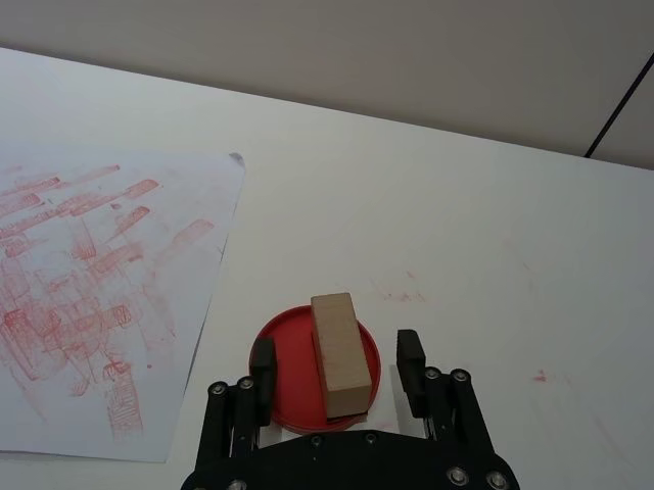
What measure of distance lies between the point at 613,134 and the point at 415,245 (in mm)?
202

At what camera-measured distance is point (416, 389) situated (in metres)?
0.15

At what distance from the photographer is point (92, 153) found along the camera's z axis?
0.972 ft

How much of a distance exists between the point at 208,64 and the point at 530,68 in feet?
0.91

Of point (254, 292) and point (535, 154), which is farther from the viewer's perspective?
point (535, 154)

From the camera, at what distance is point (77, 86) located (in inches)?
13.61

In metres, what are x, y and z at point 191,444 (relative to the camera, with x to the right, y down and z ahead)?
(-0.059, 0.088, 0.176)

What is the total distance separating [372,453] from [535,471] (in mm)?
118

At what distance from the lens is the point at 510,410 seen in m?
0.20

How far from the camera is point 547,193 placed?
0.991 ft

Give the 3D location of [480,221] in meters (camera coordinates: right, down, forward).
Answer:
(0.109, -0.017, 0.282)

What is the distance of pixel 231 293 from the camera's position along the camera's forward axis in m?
0.23

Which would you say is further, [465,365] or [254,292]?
[254,292]

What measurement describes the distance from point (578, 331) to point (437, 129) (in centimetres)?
20.6

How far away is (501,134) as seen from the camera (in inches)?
13.62

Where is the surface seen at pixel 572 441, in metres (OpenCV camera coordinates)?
(0.117, 0.093, 0.189)

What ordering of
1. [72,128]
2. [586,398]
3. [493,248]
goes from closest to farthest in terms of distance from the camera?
[586,398] < [493,248] < [72,128]

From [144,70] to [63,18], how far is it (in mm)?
77

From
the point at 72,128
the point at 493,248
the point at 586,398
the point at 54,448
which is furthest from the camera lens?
the point at 72,128

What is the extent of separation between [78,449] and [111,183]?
17.5 centimetres

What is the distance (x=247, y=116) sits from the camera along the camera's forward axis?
1.112 ft

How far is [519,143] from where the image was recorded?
1.140 ft

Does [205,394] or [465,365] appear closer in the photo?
[205,394]
